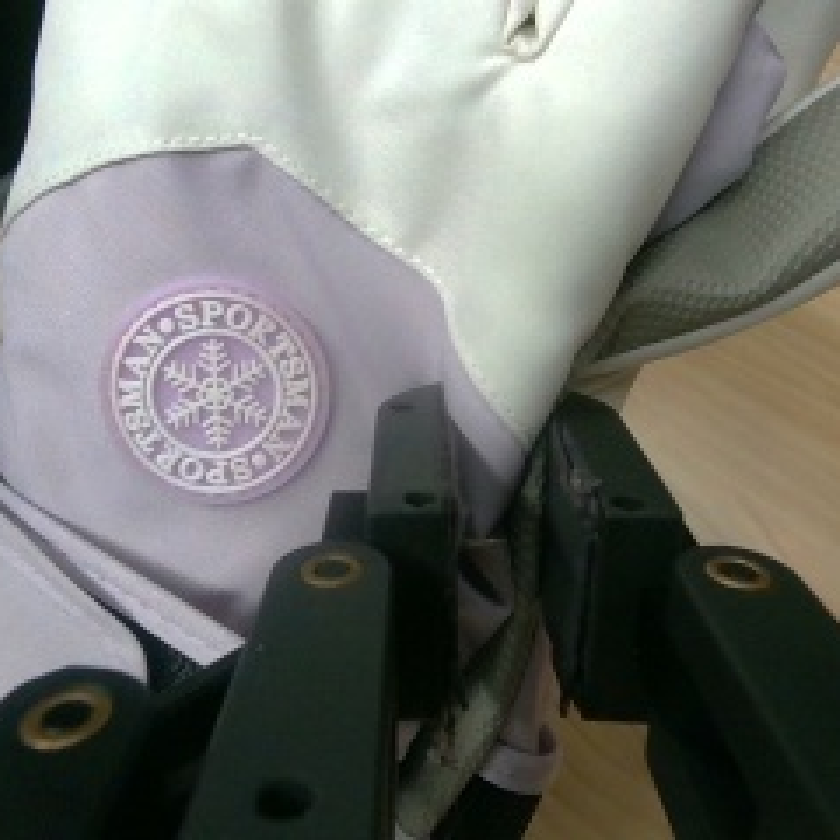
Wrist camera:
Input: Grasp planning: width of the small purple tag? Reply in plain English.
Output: About 2.9cm.
